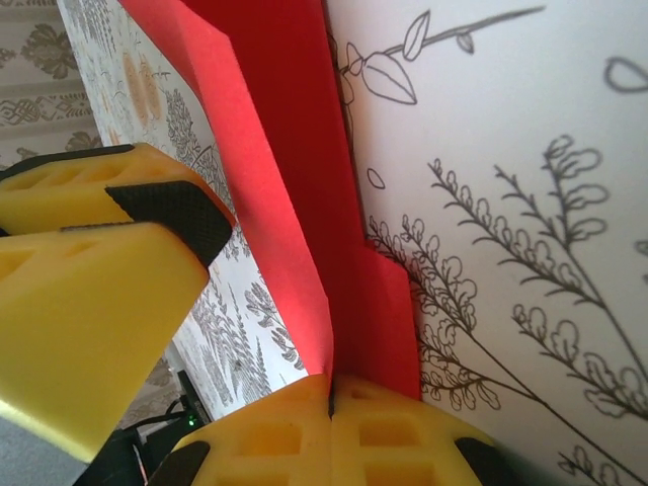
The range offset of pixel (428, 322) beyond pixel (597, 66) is 3.1 cm.
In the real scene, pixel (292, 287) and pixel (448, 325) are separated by 3.5 cm, point to point.
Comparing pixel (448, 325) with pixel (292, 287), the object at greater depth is pixel (292, 287).
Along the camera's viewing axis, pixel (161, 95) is 17.4 cm out.
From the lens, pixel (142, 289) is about 6.8 cm away.
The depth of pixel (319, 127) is 6.6 cm.
